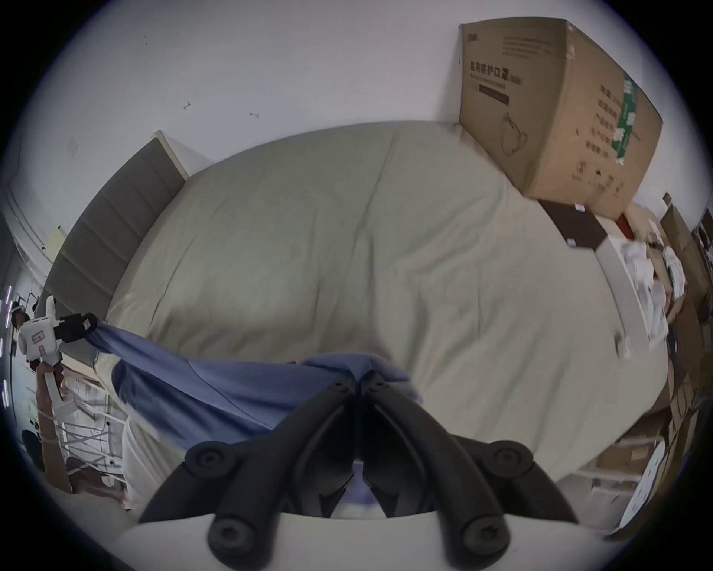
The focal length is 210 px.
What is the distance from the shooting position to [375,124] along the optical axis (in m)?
0.72

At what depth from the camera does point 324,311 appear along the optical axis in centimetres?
31.4

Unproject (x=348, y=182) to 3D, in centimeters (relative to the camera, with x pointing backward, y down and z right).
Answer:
(-48.3, -25.6, -1.9)

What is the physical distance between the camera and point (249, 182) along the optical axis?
1.948 ft

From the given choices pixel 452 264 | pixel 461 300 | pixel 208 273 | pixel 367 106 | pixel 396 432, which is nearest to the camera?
pixel 396 432

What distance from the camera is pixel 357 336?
0.940 feet

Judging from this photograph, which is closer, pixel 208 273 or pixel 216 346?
pixel 216 346

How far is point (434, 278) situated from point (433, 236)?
0.09 metres

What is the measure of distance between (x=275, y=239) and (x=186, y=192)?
82.1 centimetres

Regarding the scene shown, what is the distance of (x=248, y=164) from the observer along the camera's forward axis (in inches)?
27.42

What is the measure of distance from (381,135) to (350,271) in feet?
1.98

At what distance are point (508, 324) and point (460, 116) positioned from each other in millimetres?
935

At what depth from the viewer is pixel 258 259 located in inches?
15.45

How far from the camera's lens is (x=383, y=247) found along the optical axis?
35.8 centimetres

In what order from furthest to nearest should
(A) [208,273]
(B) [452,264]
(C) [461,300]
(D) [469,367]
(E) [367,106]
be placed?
(E) [367,106] → (A) [208,273] → (B) [452,264] → (C) [461,300] → (D) [469,367]

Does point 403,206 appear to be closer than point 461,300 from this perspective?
No

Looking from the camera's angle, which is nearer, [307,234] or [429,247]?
[429,247]

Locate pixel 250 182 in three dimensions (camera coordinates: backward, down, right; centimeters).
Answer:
(-58.9, -34.0, -34.8)

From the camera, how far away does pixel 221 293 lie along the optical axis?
365 mm

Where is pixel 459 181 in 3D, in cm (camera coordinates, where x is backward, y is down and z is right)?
(-43.6, -25.4, 25.3)

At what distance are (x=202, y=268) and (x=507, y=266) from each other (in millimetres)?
639

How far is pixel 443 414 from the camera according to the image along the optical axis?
0.22m

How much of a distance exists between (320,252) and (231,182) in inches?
22.57
